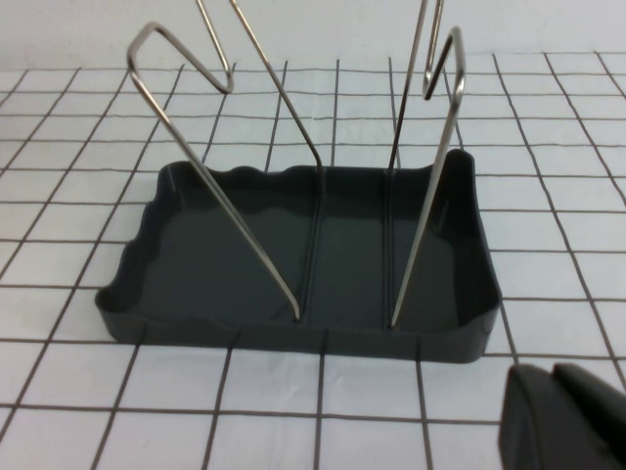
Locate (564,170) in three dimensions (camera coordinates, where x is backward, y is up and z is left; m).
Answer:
(-0.437, 0.056, -0.185)

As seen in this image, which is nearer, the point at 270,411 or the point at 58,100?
the point at 270,411

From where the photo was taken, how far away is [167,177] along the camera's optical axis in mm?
402

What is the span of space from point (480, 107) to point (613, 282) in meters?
0.204

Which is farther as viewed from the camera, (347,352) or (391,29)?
(391,29)

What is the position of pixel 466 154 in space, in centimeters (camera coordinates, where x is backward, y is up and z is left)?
(-39.6, 6.2, -10.3)

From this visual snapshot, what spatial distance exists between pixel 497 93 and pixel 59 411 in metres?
0.420

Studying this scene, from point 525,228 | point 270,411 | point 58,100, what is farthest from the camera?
point 58,100

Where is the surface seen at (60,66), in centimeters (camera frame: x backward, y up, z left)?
(-56.2, 17.0, 23.6)

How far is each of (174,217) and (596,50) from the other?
0.425m

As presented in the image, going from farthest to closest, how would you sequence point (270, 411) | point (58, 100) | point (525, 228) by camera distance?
point (58, 100), point (525, 228), point (270, 411)

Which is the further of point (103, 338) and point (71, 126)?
point (71, 126)

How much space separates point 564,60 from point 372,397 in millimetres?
417

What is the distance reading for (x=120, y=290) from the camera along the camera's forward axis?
341mm

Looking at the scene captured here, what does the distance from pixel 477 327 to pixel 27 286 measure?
257 mm

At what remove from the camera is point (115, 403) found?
295 mm

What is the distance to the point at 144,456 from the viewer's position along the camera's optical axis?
0.900 feet

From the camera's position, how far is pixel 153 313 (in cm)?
33.8

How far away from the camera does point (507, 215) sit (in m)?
0.401

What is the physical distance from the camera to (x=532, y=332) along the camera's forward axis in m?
0.327

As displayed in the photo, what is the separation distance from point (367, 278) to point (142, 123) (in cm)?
24.9

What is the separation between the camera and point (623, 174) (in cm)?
43.4

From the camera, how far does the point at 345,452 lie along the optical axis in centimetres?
27.6
